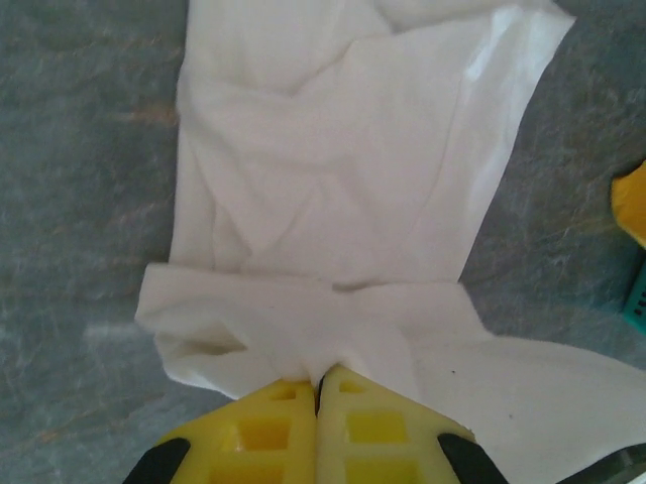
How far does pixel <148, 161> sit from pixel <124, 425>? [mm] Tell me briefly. The distance is about 176 millimetres.
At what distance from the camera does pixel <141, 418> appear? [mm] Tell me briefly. It's roughly 265 millimetres from the lens.
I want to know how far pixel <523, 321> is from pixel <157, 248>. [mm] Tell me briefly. About 349 millimetres, straight-line.
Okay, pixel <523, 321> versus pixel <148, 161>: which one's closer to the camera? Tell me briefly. Pixel <148, 161> is the nearer one.
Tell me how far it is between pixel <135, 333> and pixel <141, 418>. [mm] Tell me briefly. Somewhere around 68 millimetres.
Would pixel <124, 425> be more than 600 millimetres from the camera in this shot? No
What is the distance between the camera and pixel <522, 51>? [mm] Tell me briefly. 271 millimetres from the camera.
